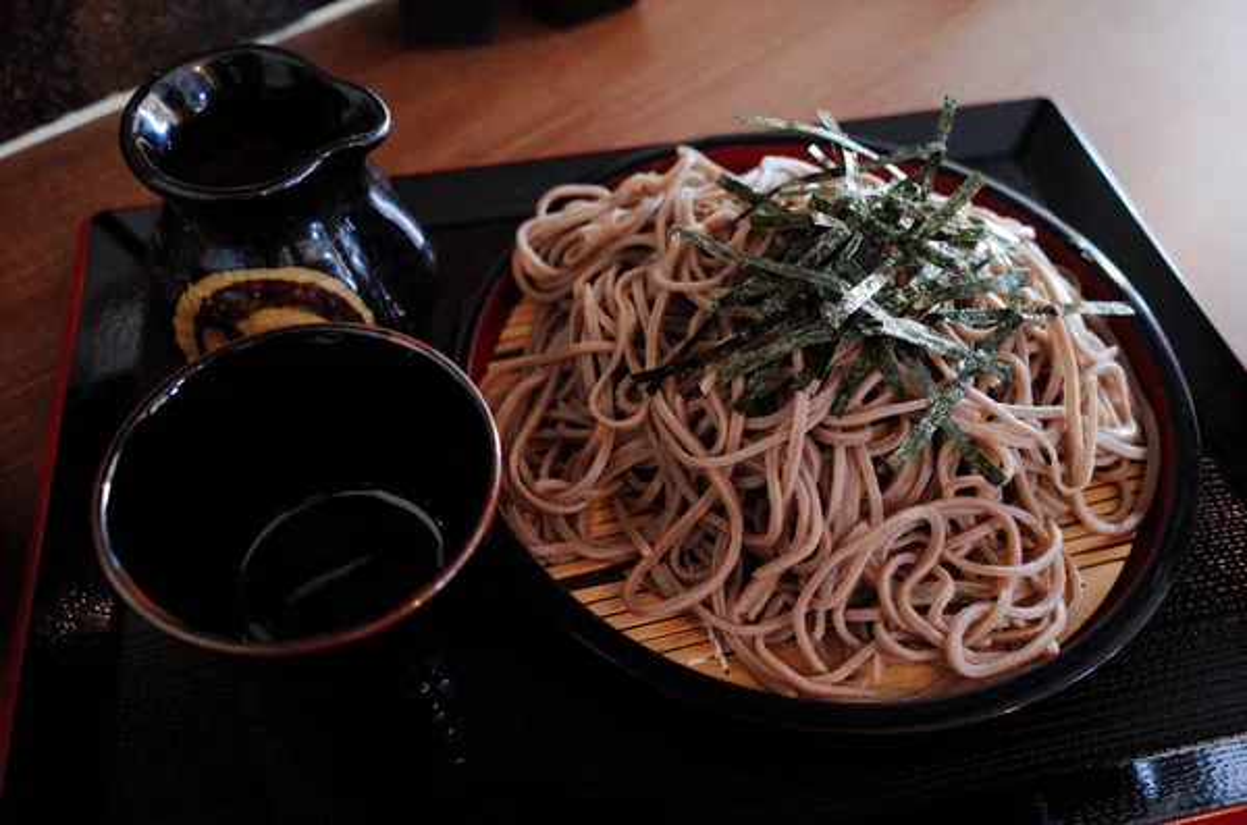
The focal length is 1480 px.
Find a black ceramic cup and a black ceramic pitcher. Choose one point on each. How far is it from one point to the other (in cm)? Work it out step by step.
Black ceramic cup: at (300, 491), depth ≈ 40.6 cm
Black ceramic pitcher: at (271, 200), depth ≈ 38.5 cm
Difference across the image ≈ 7.7 cm
Depth difference = 40.6 - 38.5 = 2.1 cm
Distance = √(difference across the image² + depth difference²) = √(7.7² + 2.1²) = 8.0 cm
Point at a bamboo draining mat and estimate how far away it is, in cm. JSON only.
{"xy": [711, 653], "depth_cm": 40.2}
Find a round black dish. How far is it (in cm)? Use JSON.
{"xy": [992, 697], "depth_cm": 37.4}
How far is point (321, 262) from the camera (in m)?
0.407
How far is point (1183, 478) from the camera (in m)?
0.417
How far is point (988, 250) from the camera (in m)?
0.428
